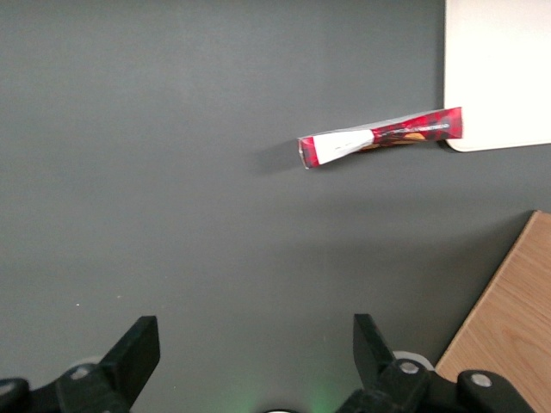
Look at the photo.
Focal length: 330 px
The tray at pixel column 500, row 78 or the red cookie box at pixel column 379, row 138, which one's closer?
The red cookie box.

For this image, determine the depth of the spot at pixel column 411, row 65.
Approx. 49.8 cm.

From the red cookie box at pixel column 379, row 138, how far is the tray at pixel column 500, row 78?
Approx. 24.5 cm.

